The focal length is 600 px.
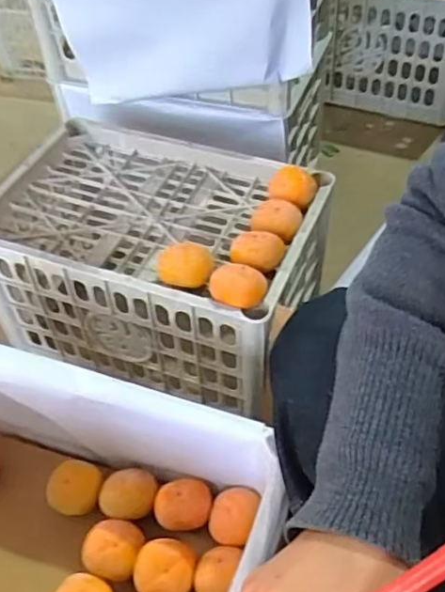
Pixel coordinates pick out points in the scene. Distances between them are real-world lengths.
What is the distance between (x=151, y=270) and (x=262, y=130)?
1.166 ft

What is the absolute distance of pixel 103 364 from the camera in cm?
89.7

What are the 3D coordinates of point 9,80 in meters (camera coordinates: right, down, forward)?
(-0.557, -0.564, 1.649)

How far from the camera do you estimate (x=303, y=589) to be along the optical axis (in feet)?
0.835

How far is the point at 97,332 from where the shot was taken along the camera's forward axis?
32.70 inches

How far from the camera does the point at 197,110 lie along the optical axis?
3.274ft

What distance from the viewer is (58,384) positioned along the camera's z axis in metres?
0.618

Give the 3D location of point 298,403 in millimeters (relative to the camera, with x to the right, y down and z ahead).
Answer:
(54, 76, 419)

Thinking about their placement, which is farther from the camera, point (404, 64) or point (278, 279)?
point (404, 64)

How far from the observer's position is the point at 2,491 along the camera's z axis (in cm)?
70.1

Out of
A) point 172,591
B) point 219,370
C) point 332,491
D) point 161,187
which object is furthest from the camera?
point 161,187

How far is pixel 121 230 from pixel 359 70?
81.0 centimetres

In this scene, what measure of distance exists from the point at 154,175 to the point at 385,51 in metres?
0.697

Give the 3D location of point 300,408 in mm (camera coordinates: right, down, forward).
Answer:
(55, 79, 418)

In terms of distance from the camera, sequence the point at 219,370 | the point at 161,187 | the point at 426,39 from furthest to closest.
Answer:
1. the point at 426,39
2. the point at 161,187
3. the point at 219,370

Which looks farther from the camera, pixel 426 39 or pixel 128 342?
pixel 426 39

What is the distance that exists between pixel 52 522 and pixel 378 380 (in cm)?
50.5

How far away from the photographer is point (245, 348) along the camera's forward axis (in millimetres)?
697

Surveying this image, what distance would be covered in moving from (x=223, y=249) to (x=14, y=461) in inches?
14.54

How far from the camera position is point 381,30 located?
1.284m

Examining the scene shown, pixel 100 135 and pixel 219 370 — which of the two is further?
pixel 100 135

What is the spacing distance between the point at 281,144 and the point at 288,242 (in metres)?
0.284

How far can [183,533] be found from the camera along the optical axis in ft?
2.081
